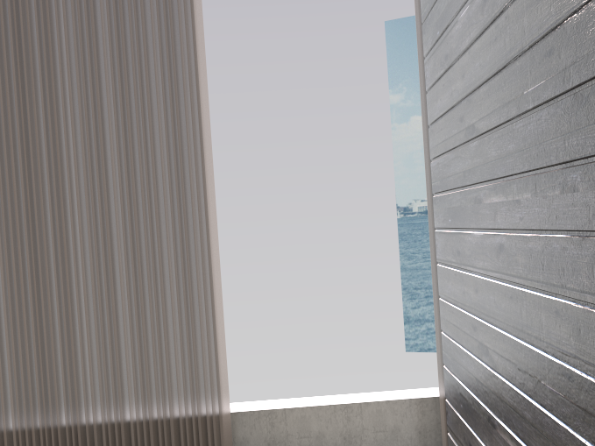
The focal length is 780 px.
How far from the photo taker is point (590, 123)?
128 centimetres

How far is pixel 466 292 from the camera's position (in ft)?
7.72

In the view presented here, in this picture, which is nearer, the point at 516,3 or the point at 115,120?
the point at 516,3

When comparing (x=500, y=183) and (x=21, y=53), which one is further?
(x=21, y=53)

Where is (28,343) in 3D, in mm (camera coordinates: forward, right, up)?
(3321, -1130, -510)

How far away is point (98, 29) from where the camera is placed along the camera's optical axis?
131 inches

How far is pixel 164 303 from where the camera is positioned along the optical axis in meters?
3.32

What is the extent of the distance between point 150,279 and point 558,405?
83.8 inches

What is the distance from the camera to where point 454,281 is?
8.33 ft

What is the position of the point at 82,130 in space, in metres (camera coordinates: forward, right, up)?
(3.32, -0.90, 0.39)

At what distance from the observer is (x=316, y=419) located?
339 centimetres

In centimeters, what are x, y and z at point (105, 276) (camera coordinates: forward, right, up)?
(332, -81, -23)

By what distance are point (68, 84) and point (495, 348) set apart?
7.12 feet

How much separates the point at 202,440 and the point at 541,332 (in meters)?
2.06

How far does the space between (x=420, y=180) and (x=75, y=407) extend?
31.2 m

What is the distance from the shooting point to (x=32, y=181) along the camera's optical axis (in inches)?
131

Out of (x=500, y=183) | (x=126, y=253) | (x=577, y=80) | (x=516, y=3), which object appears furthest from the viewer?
(x=126, y=253)

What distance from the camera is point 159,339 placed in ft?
10.9

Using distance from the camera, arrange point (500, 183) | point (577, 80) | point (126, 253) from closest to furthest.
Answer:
point (577, 80) → point (500, 183) → point (126, 253)

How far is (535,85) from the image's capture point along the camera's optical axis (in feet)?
5.10

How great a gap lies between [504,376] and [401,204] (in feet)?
107

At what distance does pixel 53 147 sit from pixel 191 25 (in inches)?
30.6

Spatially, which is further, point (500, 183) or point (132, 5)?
point (132, 5)
